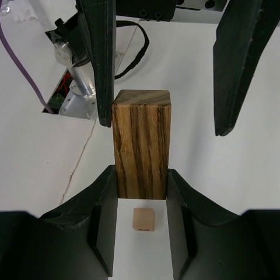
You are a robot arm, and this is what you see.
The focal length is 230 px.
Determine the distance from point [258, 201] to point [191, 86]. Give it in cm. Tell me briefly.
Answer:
It's about 26.1cm.
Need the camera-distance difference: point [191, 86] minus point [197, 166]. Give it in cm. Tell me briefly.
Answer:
Roughly 8.9cm.
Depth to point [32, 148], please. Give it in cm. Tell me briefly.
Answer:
It's roughly 46.3cm from the lens.
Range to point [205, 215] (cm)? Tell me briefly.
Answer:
About 7.5cm from the camera.
